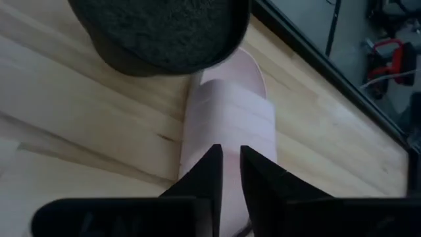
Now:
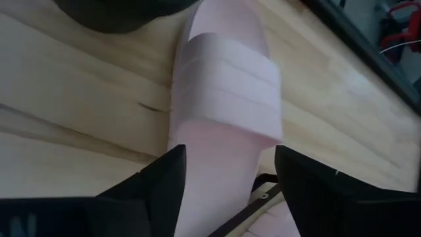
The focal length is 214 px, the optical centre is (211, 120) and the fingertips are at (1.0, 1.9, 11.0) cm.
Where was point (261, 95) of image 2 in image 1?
[259, 129]
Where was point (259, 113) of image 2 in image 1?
[258, 144]
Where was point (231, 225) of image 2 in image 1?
out of view
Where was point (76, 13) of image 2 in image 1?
[116, 64]
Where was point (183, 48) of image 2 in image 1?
[195, 90]
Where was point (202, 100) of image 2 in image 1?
[212, 134]
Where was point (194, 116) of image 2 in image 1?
[206, 147]
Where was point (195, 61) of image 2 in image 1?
[206, 102]
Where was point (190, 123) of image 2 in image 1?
[201, 152]
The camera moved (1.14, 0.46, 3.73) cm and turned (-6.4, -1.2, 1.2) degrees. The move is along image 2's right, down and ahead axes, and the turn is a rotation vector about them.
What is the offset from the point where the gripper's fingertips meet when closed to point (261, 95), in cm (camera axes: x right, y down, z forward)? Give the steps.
Match in image 1: (259, 129)
Lens distortion: small
With the camera's turn undone = (259, 129) rotated by (6.4, 1.2, -1.2) degrees = (264, 104)
Disparity in y = 104 - 95 = 9 px, too small to triangulate
Depth: about 17.5 cm
Right of the camera = (x - centre x) * depth / focal length = (261 - 211) * 17.5 / 214 = 4.1 cm
Down from the camera = (y - centre y) * depth / focal length = (95 - 120) * 17.5 / 214 = -2.0 cm
From the fingertips = (right, down, depth) - fingertips = (4.1, -2.0, 17.5) - (1.0, 1.9, 11.0) = (3.1, -3.9, 6.5) cm
Would the fingertips close on that exact spot? no
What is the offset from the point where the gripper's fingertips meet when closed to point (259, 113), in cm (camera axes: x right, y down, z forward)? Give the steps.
Match in image 1: (258, 144)
Lens distortion: small
With the camera's turn undone = (258, 144) rotated by (6.4, 1.2, -1.2) degrees = (263, 119)
Disparity in y = 119 - 113 = 6 px, too small to triangulate
Depth: about 16.9 cm
Right of the camera = (x - centre x) * depth / focal length = (259 - 211) * 16.9 / 214 = 3.8 cm
Down from the camera = (y - centre y) * depth / focal length = (113 - 120) * 16.9 / 214 = -0.6 cm
From the fingertips = (right, down, depth) - fingertips = (3.8, -0.6, 16.9) - (1.0, 1.9, 11.0) = (2.8, -2.5, 5.9) cm
Would the fingertips close on that exact spot? no
